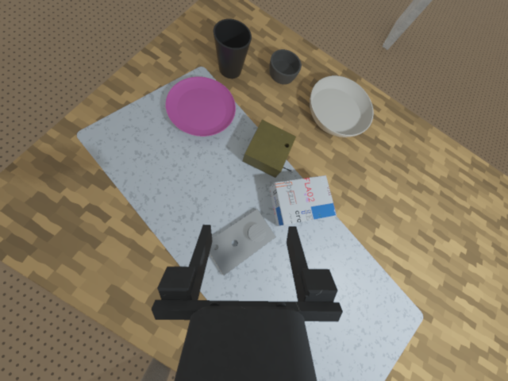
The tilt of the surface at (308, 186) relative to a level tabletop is 0 degrees.
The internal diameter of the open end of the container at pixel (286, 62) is 6.2 centimetres.
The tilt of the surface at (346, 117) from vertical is 90 degrees.
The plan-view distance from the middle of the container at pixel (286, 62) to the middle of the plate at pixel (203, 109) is 20.7 centimetres.
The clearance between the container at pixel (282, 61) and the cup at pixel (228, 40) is 5.5 centimetres.
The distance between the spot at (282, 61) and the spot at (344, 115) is 18.8 centimetres.
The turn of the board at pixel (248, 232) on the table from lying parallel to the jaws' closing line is 36 degrees.
